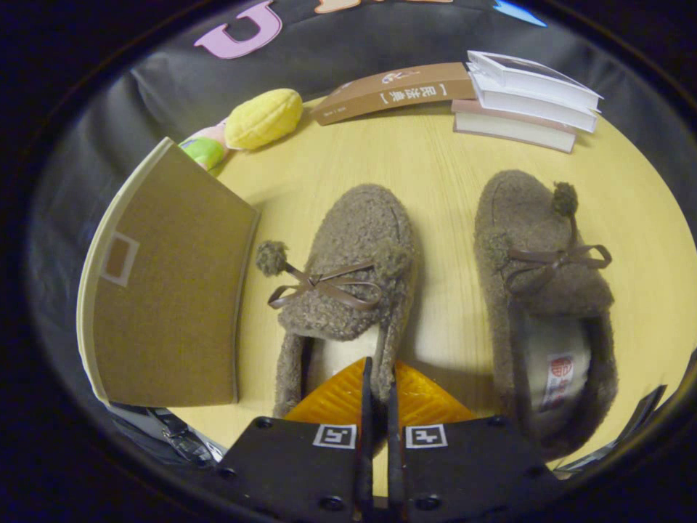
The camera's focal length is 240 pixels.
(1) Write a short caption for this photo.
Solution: A gripper reaches towards a pair of fuzzy brown shoes on a wooden tabletop.
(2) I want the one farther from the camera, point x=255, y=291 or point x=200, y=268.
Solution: point x=255, y=291
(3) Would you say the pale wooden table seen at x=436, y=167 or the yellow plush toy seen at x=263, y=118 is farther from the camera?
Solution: the yellow plush toy
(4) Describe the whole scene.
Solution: A wide-angle view shows a light wooden tabletop with a pair of fuzzy brown slip-on shoes, each decorated with a bow and pom-poms. A tan fabric-like box stands on the left, with a yellow plush item and several books towards the back. A black gripper with orange fingers reaches in from the bottom, and dark material with colourful letter shapes is behind the table.
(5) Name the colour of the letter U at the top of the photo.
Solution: Pinkish purple
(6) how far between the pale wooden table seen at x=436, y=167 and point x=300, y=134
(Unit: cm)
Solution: 28.1 cm
